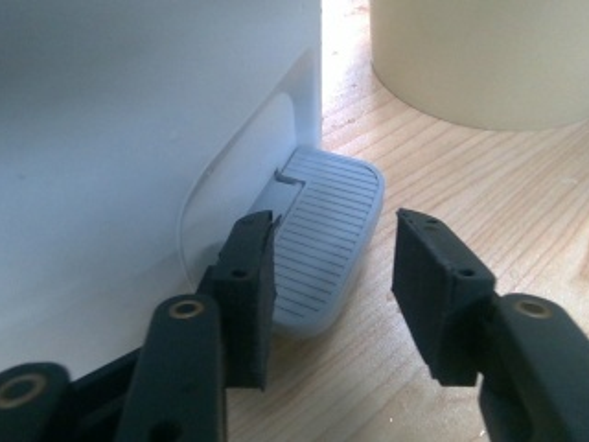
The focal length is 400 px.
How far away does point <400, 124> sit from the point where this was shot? About 0.204 m.
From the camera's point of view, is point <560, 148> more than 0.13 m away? Yes.
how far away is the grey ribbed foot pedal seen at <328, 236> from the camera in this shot About 0.136 m.
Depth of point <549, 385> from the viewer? About 0.051 m.
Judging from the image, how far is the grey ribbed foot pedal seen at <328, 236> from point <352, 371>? About 0.046 m.
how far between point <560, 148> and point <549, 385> About 0.171 m.
